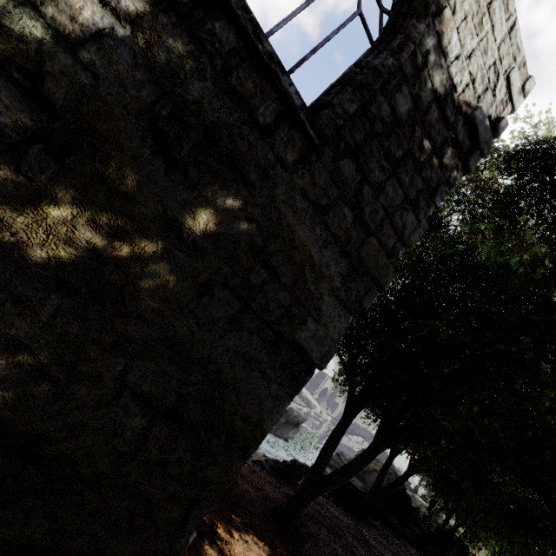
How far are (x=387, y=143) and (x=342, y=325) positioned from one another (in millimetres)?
2293

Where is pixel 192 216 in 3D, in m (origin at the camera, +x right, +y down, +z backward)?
(-0.74, -0.53, -2.40)

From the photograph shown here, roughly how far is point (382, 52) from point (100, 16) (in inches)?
113

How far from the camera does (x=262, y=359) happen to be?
2.96 metres

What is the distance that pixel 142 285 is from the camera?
2.29m

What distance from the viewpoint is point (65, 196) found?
6.44 feet

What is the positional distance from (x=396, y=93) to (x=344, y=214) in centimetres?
163

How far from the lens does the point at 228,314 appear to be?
271cm

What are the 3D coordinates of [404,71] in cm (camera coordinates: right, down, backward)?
(153, -250, -337)

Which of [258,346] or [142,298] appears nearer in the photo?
[142,298]

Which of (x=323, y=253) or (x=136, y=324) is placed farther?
(x=323, y=253)

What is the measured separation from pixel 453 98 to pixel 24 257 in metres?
5.19

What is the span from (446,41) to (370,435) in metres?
69.1

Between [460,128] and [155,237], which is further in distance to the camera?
[460,128]

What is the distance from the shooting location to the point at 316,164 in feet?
9.64

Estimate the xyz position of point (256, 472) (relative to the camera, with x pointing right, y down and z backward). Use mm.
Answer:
(-799, 7290, -10438)

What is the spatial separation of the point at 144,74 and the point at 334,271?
2.51 meters

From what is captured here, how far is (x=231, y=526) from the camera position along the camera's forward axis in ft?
20.1

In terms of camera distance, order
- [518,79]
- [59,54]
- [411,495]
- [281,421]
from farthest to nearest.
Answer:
[411,495]
[281,421]
[518,79]
[59,54]

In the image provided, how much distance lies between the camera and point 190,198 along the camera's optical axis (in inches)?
93.4

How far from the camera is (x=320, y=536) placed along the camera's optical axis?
28.8ft

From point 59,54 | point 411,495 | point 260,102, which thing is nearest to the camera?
point 59,54

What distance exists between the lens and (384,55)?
10.4 ft
